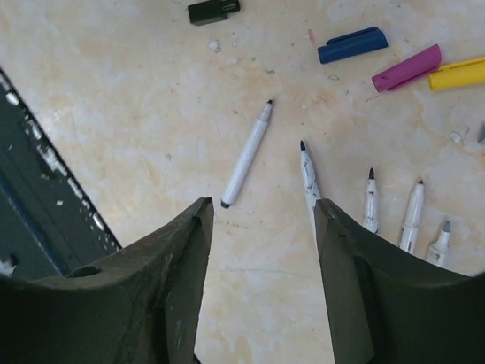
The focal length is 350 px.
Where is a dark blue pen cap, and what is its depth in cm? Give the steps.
Pixel: (369, 40)
Edges: (318, 53), (384, 35)
Size in pixels = √((384 - 318)² + (53 - 35)²) = 68 px
Physical size ≈ 4.0 cm
Depth = focal length × physical size / size in pixels = 350 × 4.0 / 68 = 20.6 cm
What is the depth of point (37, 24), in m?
0.270
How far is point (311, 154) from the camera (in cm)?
24.0
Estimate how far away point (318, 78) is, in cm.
23.0
